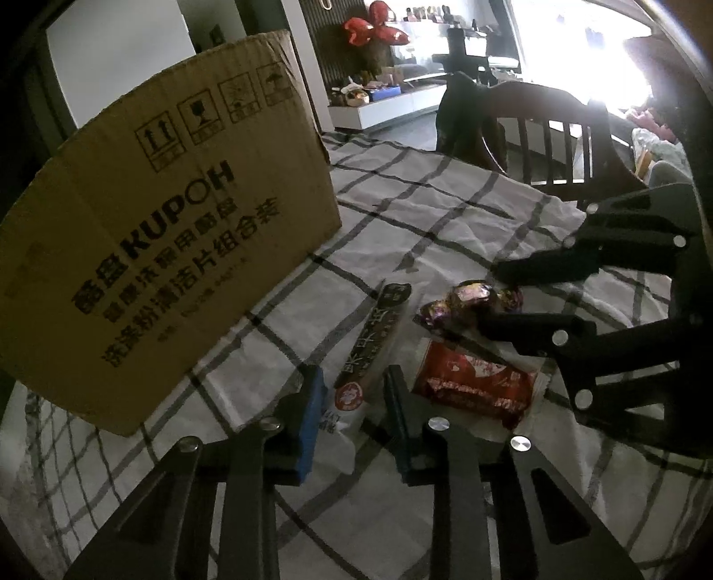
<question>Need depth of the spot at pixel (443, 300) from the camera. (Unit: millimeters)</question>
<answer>142 millimeters.</answer>
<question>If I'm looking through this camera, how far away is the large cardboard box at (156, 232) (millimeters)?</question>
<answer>Maybe 100 millimeters.</answer>
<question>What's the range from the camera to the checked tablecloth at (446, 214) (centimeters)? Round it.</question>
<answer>It's 19 centimeters away.</answer>
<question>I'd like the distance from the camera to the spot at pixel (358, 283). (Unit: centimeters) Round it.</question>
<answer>Depth: 17 centimeters.</answer>
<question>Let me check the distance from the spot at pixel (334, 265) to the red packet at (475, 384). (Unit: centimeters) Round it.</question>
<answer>~12 centimeters</answer>
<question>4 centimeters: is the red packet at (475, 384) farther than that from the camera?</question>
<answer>yes</answer>
